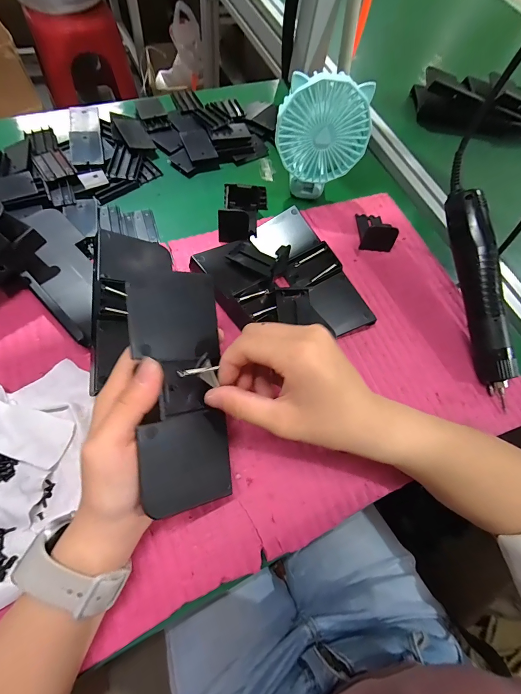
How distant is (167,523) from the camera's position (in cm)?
25.3

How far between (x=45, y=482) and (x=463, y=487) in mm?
325

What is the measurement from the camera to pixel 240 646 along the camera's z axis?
1.316 feet

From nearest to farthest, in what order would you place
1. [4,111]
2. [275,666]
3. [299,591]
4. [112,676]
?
1. [275,666]
2. [299,591]
3. [112,676]
4. [4,111]

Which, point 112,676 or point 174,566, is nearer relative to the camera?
point 174,566

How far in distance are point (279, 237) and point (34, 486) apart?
1.082ft

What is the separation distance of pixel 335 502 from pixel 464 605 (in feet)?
2.66

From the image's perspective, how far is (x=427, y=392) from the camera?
0.32 m

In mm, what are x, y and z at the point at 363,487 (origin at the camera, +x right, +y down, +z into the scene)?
(89, 122, 281)

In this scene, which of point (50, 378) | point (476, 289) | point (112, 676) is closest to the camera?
point (50, 378)

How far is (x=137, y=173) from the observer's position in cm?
39.7

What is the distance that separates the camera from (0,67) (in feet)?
3.28

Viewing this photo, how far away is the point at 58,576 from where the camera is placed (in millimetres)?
184

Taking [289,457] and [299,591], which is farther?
[299,591]

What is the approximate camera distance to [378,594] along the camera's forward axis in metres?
0.41

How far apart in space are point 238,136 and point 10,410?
41.6cm

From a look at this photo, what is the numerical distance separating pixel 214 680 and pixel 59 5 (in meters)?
1.77

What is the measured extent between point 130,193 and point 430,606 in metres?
0.65

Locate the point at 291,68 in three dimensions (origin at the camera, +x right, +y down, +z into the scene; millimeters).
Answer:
(49, -440, 511)

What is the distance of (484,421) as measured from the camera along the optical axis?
31.9 centimetres

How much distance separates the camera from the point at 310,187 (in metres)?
0.41

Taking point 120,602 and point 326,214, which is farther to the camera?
point 326,214

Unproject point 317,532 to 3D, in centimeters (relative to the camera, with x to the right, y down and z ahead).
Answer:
(4.6, 15.2, 26.3)
